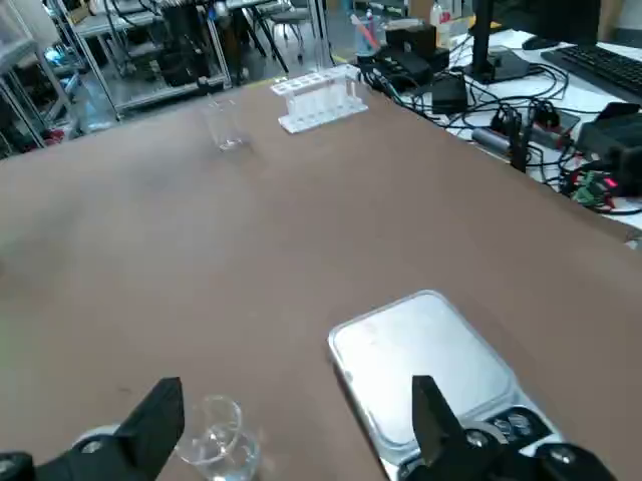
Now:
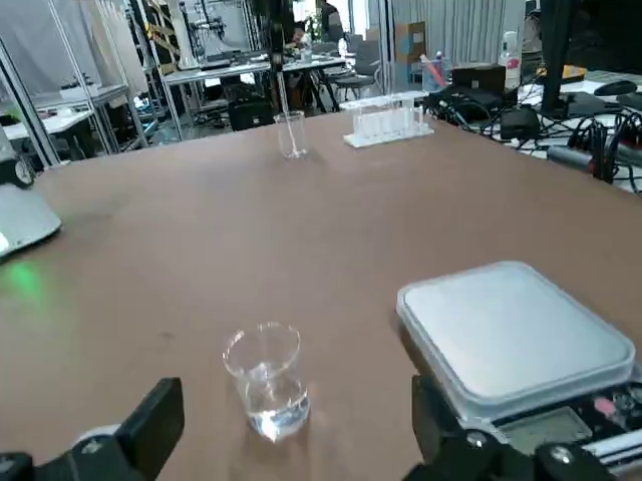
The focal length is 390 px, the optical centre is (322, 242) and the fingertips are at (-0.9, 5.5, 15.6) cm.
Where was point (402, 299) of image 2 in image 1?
[333, 340]
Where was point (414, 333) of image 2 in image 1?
[344, 376]
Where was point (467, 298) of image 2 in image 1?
[389, 335]
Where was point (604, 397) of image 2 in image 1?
[491, 424]
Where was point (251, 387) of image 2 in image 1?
[205, 451]
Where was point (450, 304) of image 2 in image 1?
[375, 344]
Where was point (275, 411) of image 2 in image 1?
[227, 475]
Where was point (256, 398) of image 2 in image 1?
[211, 462]
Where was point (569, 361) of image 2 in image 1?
[464, 398]
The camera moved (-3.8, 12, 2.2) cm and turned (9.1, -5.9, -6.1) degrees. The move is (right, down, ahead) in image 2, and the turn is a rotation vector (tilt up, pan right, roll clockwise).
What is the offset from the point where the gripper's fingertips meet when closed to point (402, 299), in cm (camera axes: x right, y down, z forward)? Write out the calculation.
In image 1: (333, 340)
Lens distortion: small
Corrected for the turn = (333, 340) rotated by (-9.1, 5.9, 6.1) degrees = (361, 413)
Shift in y = 413 - 299 = 114 px
Pixels from centre = 413 - 242 = 171 px
Depth = (focal length * move down - pixels from centre * move ahead) / shift = (390 * 12 - 171 * 2.2) / 114 = (4680 - 376.2) / 114 = 4303.8 / 114 = 37.8 cm
Right of the camera = (x - centre x) * depth / focal length = (402 - 322) * 37.8 / 390 = 7.8 cm
Down from the camera = (y - centre y) * depth / focal length = (299 - 242) * 37.8 / 390 = 5.5 cm
From the fingertips = (right, down, depth) - fingertips = (7.8, 5.5, 37.8) - (-0.9, 5.5, 15.6) = (8.7, 0.0, 22.2) cm
Between the fingers? no
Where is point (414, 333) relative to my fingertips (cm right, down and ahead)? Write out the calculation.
In image 1: (344, 376)
Lens distortion: small
Corrected for the turn = (344, 376) rotated by (-9.1, 5.9, 6.1) degrees = (369, 456)
Shift in y = 456 - 333 = 123 px
Pixels from centre = 456 - 242 = 214 px
Depth = (focal length * move down - pixels from centre * move ahead) / shift = (390 * 12 - 214 * 2.2) / 123 = (4680 - 470.8) / 123 = 4209.2 / 123 = 34.2 cm
Right of the camera = (x - centre x) * depth / focal length = (414 - 322) * 34.2 / 390 = 8.1 cm
Down from the camera = (y - centre y) * depth / focal length = (333 - 242) * 34.2 / 390 = 8.0 cm
From the fingertips = (right, down, depth) - fingertips = (8.1, 8.0, 34.2) - (-0.9, 5.5, 15.6) = (9.0, 2.5, 18.6) cm
Between the fingers? no
